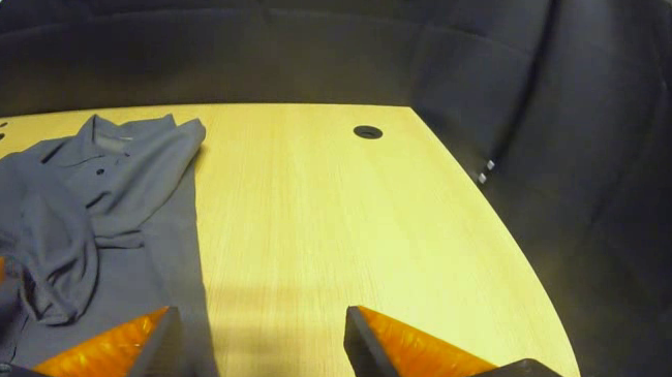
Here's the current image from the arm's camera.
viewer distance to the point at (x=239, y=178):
0.460 m
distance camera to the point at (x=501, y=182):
0.734 m
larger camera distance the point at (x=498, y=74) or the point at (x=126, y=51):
The point at (x=498, y=74)
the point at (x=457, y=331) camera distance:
0.290 m
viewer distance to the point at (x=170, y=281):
0.279 m
